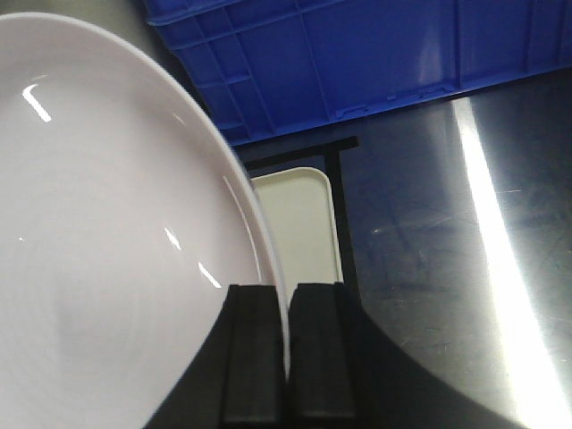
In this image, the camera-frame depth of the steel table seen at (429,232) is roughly 37.2cm.
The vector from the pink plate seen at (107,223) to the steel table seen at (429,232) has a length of 27.5cm.
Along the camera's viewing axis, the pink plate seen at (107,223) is 17.5cm out.
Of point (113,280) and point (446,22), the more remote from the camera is point (446,22).
